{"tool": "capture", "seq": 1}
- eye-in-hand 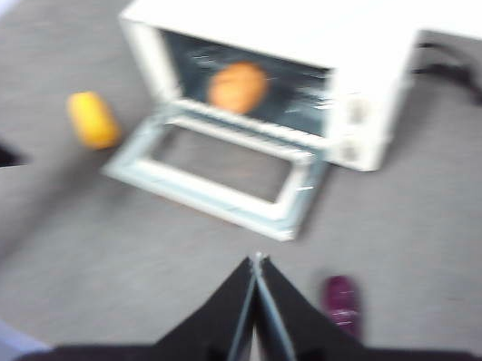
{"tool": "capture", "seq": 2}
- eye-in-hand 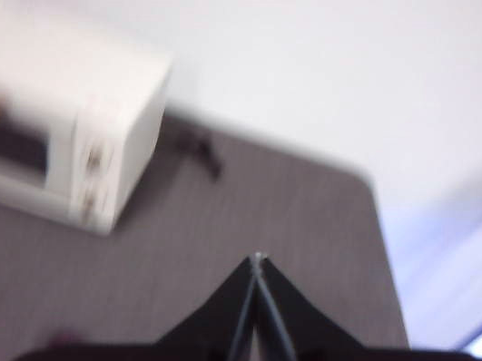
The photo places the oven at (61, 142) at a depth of 55.0 cm.
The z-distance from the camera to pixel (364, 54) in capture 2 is 80.5 cm.
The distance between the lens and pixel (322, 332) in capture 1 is 8.4 cm.
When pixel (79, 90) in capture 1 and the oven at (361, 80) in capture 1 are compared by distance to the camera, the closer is the oven at (361, 80) in capture 1.
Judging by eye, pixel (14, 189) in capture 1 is 66.5 cm from the camera.
